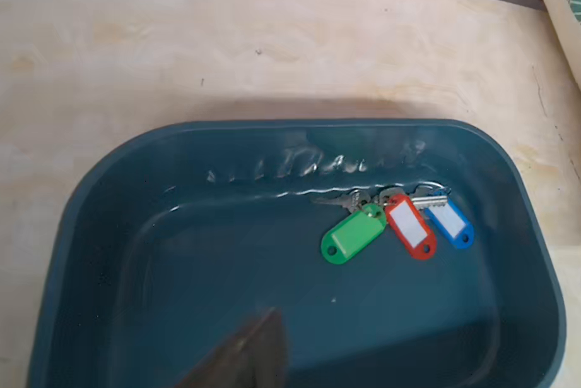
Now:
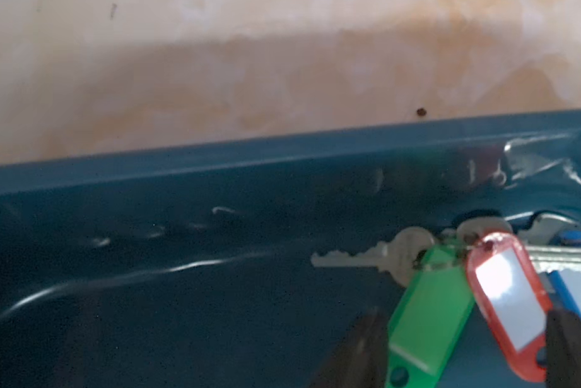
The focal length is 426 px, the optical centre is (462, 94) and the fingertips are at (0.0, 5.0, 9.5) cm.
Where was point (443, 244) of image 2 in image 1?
[373, 202]
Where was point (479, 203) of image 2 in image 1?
[390, 179]
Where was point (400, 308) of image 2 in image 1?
[345, 221]
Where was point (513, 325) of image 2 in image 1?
[409, 234]
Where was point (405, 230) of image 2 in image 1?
[356, 189]
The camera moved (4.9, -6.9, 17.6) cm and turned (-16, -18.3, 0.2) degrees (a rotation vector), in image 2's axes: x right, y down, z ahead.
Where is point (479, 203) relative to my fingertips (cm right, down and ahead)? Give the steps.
In image 1: (390, 179)
Lens distortion: small
With the camera's turn undone = (390, 179) rotated by (16, 18.3, -0.2) degrees = (528, 58)
Disparity in y = 58 - 203 = -145 px
Pixels from centre = 58 - 94 = -36 px
Depth = (focal length × move down - pixels from centre × move ahead) / disparity = (426 × (-6.9) - (-36) × 17.6) / (-145) = (-2939.4 - (-633.6)) / (-145) = -2305.8 / (-145) = 15.9 cm
Right of the camera ≈ 0.6 cm
Down from the camera ≈ 3.8 cm
Offset = (right, down, depth) - fingertips = (0.6, 3.8, 15.9) - (0.0, 5.0, 9.5) = (0.6, -1.2, 6.4) cm
Between the fingers? no
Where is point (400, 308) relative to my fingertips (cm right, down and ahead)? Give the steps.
In image 1: (345, 221)
Lens distortion: small
With the camera's turn undone = (345, 221) rotated by (16, 18.3, -0.2) degrees = (487, 96)
Disparity in y = 96 - 308 = -212 px
Pixels from centre = 96 - 94 = 2 px
Depth = (focal length × move down - pixels from centre × move ahead) / disparity = (426 × (-6.9) - 2 × 17.6) / (-212) = (-2939.4 - 35.2) / (-212) = -2974.6 / (-212) = 14.0 cm
Right of the camera ≈ -2.1 cm
Down from the camera ≈ 6.7 cm
Offset = (right, down, depth) - fingertips = (-2.1, 6.7, 14.0) - (0.0, 5.0, 9.5) = (-2.1, 1.7, 4.5) cm
Between the fingers? no
